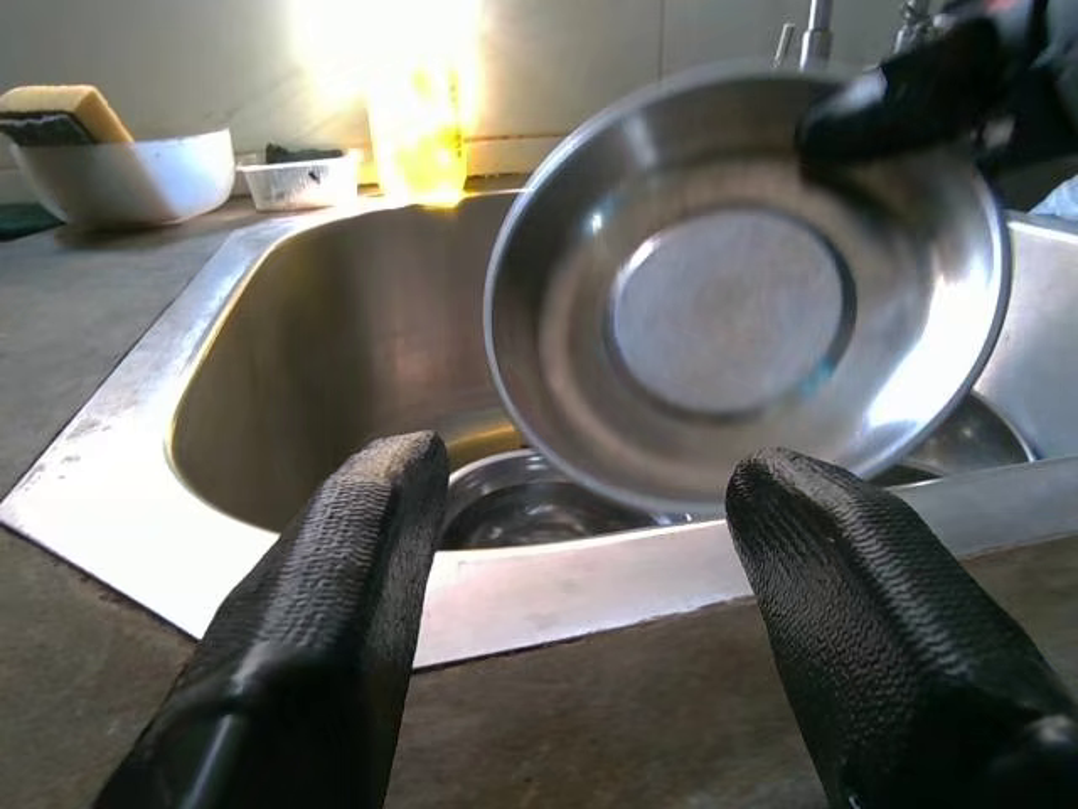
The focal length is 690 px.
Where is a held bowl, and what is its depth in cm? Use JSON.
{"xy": [741, 304], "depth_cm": 27.1}
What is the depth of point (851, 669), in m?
0.07
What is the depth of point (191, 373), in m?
0.23
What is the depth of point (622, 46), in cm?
58.4
